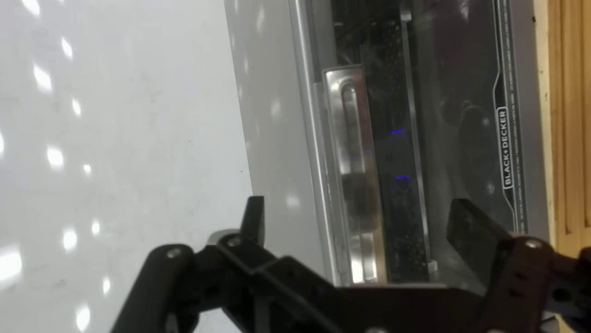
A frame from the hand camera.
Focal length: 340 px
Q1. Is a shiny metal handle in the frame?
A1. Yes.

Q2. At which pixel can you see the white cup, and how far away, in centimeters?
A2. No white cup in this image.

